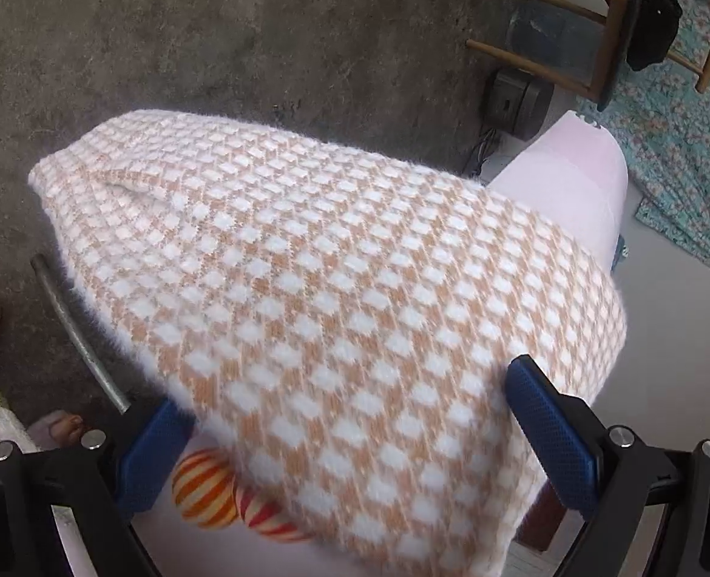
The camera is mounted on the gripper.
The spot at <170, 98> has a depth from the camera of 31.6 centimetres.
From where the picture was taken, the spot at <56, 400> is about 38.6 centimetres away.
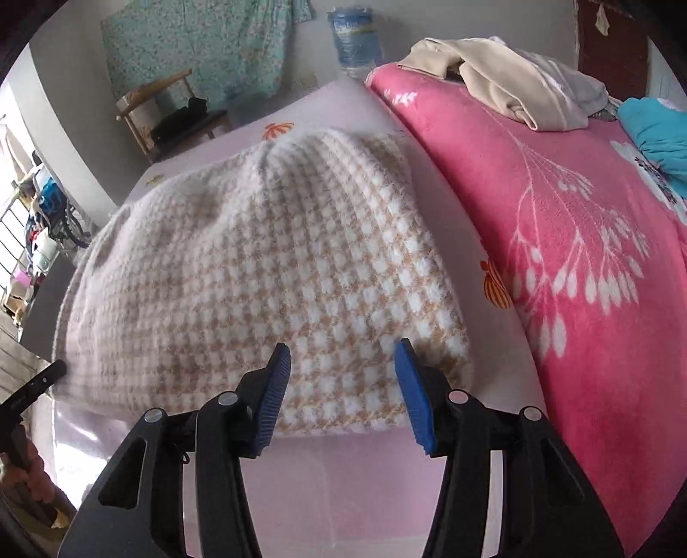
The spot at <317, 105> has a depth from the camera of 39.2 centimetres.
From where the picture was taken, the spot at <329, 61> is about 120.2 centimetres away.
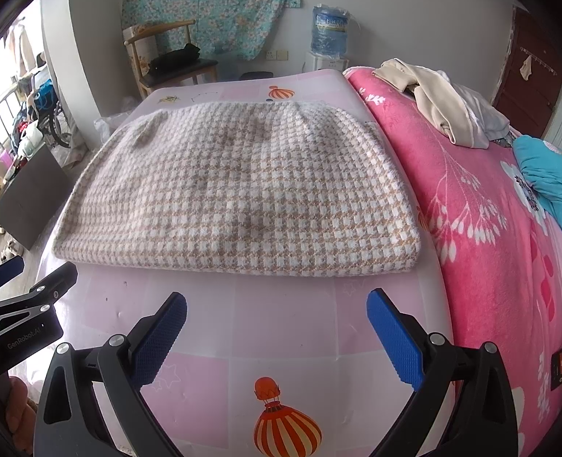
The spot at <205, 76> has a depth from the camera of 124.6 centimetres.
From where the picture was taken, the spot at <224, 410> is about 14.5 centimetres away.
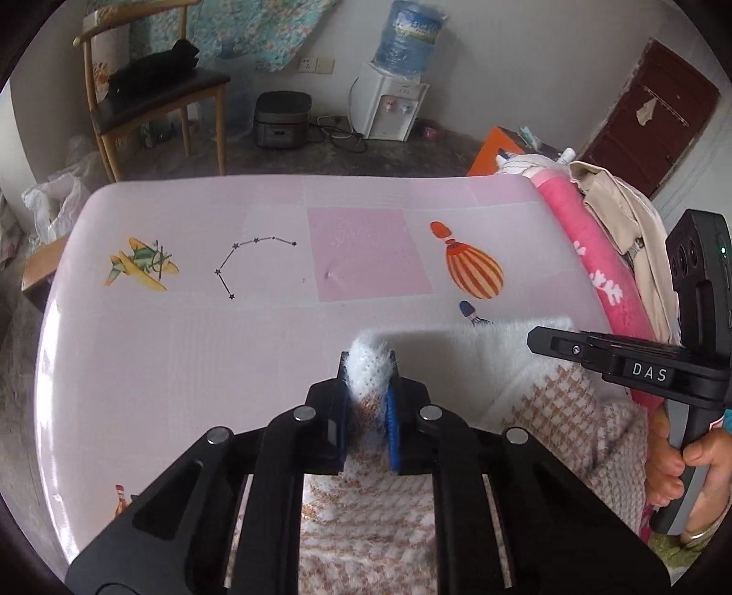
The spot at <539, 467> has a depth from the camera of 5.4 centimetres.
From where the picture was taken, the spot at <226, 417> is about 14.2 centimetres away.
